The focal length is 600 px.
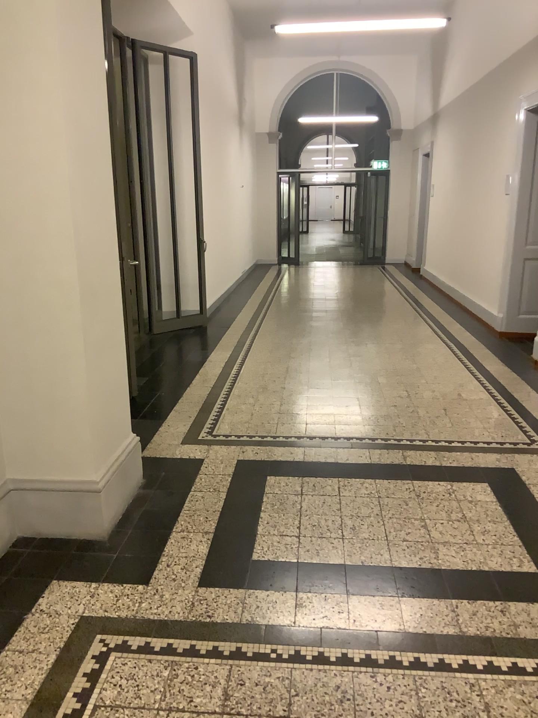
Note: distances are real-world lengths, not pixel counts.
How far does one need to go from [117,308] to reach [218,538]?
1.21 metres

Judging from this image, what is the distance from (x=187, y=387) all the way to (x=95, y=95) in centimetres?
262

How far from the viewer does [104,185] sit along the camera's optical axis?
2756 mm

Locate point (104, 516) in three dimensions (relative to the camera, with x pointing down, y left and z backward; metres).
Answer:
(0.77, 0.77, -2.78)

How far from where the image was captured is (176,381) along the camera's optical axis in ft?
16.3

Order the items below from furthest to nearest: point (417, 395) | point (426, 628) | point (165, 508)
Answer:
point (417, 395) → point (165, 508) → point (426, 628)

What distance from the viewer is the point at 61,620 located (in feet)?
7.23

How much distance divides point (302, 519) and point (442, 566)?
70cm

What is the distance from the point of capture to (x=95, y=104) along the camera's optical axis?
2660 mm

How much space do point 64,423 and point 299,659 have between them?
55.7 inches

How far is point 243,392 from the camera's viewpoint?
473 cm

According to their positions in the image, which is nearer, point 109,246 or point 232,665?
point 232,665

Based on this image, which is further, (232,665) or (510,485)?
(510,485)

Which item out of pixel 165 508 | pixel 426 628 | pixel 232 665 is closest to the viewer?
pixel 232 665

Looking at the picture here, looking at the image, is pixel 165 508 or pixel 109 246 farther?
pixel 165 508

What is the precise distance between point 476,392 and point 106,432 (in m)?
2.99

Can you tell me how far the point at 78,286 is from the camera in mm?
2535

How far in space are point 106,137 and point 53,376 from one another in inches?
45.5

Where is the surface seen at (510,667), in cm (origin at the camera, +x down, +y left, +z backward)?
(104, -80, -197)

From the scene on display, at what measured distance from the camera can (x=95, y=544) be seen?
2.70 m

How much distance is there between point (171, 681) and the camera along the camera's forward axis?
1.93 m

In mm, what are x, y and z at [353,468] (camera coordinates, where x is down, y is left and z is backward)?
(682, -496, -3463)

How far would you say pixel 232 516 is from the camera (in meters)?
2.95
